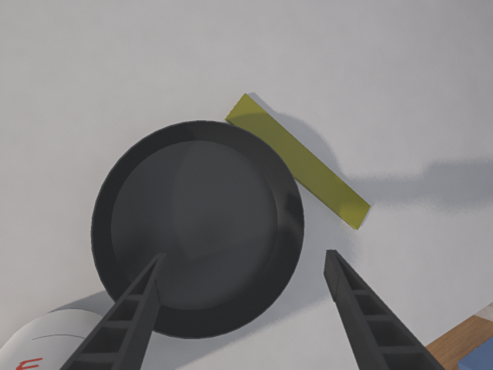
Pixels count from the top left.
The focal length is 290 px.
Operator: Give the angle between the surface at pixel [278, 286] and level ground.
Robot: About 85 degrees.
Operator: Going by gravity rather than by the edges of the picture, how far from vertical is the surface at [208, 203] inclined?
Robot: About 90 degrees.
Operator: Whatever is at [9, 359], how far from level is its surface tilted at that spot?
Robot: About 90 degrees.
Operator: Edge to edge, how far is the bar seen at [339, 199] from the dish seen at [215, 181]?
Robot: About 1.4 cm.
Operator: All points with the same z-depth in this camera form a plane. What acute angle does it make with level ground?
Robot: About 21 degrees.
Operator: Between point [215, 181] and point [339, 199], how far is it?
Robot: About 12.2 cm.
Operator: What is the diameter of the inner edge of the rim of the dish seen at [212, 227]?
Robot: About 14.4 cm.
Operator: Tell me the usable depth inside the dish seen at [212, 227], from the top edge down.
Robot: About 2.7 cm.
